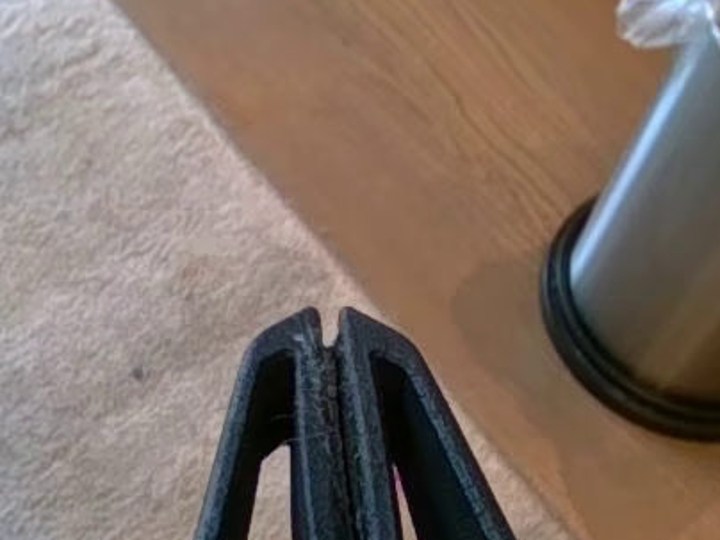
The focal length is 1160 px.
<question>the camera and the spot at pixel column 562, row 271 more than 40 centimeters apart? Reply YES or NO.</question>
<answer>YES</answer>
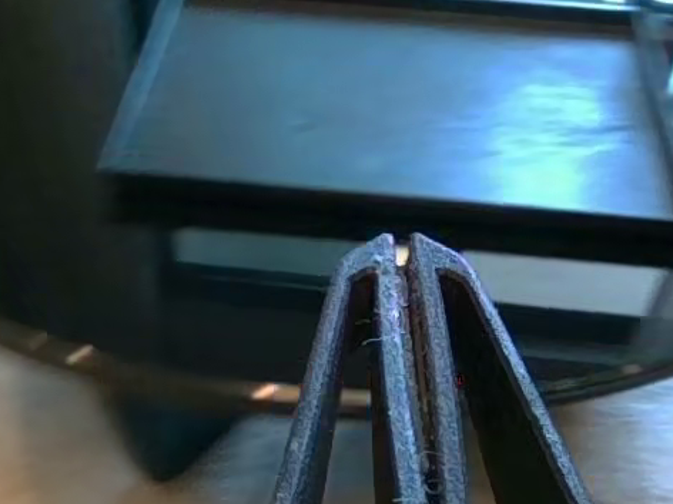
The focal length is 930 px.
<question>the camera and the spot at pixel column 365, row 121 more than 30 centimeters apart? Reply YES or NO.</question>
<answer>YES</answer>
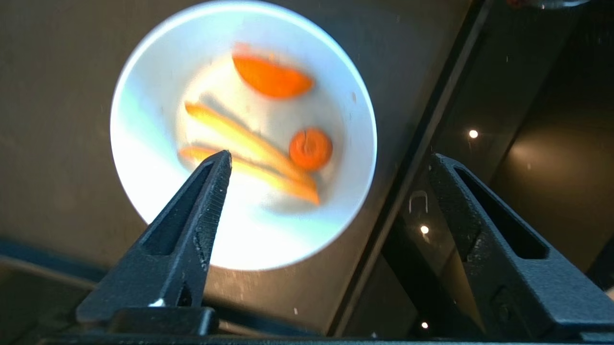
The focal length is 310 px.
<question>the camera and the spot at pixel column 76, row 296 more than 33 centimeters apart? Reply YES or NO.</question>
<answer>NO</answer>
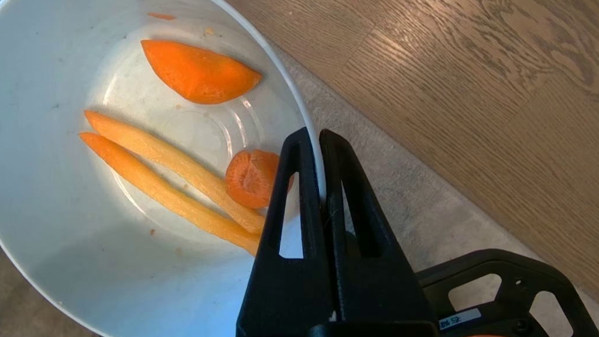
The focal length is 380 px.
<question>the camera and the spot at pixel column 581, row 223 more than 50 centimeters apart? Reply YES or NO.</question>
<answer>YES</answer>
